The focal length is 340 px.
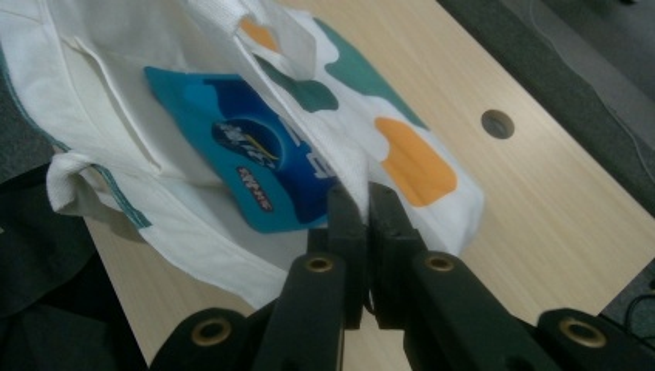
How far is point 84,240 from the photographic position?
16.79 inches

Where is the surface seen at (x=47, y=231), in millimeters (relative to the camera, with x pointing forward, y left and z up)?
(418, 351, -58)

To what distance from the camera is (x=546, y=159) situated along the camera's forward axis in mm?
460

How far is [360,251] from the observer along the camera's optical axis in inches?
3.07

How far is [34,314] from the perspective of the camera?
1.236 ft

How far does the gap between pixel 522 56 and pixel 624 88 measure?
459mm

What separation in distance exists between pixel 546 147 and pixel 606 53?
1.52 metres

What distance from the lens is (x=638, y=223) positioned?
0.43 m

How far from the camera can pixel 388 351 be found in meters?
0.35

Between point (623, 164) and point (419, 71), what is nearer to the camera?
point (419, 71)

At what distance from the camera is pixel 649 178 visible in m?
1.29

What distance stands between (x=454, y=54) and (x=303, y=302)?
0.55 meters

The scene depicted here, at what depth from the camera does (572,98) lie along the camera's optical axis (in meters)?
1.40

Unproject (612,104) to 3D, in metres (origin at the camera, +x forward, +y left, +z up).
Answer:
(1.414, -1.212, 0.343)

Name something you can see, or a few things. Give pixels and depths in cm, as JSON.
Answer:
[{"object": "table", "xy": [556, 209], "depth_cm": 43.2}]

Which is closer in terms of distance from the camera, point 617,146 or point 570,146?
point 570,146

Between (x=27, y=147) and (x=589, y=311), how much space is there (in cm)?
142.1

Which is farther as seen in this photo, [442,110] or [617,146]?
[617,146]
